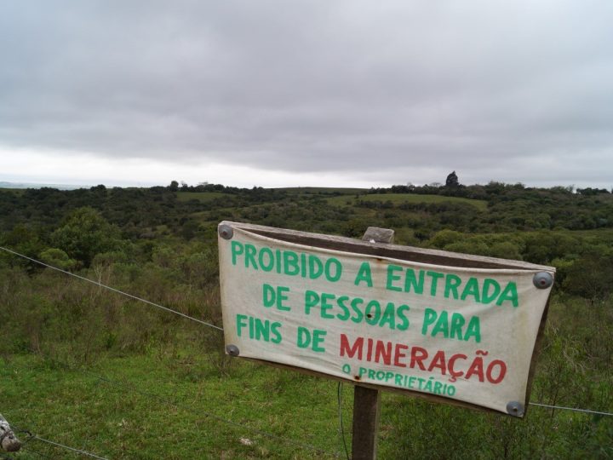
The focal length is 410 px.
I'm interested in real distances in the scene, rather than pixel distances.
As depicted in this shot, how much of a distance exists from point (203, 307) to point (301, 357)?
747 cm

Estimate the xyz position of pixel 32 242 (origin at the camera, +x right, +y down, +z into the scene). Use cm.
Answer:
(-1636, 74, 2453)

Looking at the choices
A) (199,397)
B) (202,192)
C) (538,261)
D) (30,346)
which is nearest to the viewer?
(199,397)

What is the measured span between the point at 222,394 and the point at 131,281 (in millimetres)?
8414

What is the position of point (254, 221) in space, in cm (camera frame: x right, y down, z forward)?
(-510, -87, 4000)

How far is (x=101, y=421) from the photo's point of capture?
4281 millimetres

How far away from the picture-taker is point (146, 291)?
34.5ft

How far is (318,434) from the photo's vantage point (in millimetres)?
4457

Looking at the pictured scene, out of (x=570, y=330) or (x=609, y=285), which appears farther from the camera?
(x=609, y=285)

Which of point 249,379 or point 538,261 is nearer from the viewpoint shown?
point 249,379

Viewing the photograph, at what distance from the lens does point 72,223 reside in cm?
2997

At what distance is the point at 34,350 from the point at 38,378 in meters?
0.97

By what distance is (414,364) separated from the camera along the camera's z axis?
1927 millimetres

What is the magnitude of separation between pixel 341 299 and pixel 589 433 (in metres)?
1.94

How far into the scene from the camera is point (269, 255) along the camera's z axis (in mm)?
2158

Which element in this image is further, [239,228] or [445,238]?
[445,238]

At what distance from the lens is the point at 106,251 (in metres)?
28.1

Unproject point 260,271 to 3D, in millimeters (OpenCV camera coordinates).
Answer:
(-247, 220, 2188)

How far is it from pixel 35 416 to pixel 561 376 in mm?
5143

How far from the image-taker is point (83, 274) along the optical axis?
12680 mm

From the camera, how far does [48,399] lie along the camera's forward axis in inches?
186

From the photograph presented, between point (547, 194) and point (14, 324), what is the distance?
66.9m

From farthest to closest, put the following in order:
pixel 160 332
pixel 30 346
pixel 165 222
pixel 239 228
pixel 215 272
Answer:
pixel 165 222
pixel 215 272
pixel 160 332
pixel 30 346
pixel 239 228
